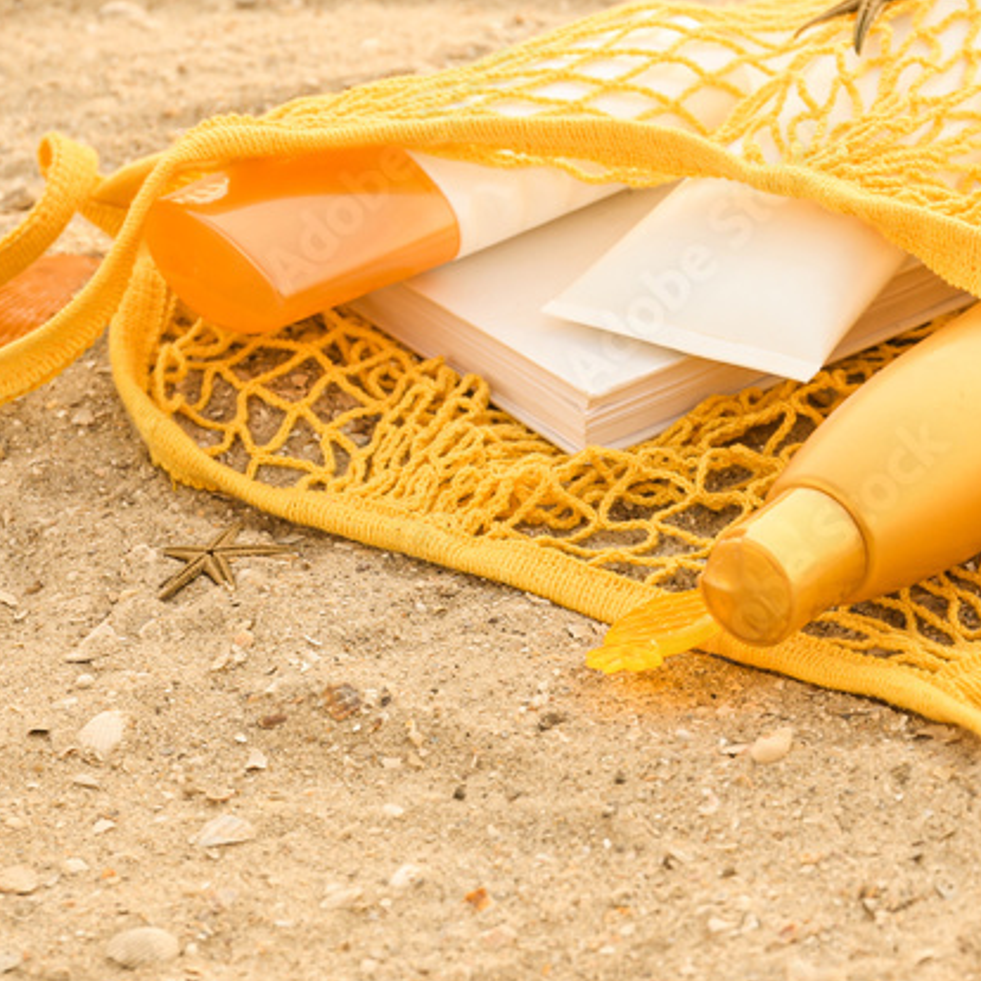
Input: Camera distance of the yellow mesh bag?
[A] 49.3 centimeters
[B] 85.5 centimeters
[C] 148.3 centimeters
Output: [B]
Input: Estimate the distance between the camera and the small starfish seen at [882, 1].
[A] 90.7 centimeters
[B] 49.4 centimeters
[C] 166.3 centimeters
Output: [A]
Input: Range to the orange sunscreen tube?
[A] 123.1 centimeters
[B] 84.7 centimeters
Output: [B]
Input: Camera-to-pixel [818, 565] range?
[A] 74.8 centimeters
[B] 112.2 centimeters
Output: [A]
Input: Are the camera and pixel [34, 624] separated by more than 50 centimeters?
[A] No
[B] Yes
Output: [B]
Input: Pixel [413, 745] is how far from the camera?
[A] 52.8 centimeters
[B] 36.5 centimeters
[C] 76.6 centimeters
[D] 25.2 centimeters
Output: [C]
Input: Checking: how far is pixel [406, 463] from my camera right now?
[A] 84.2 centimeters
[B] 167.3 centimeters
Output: [A]
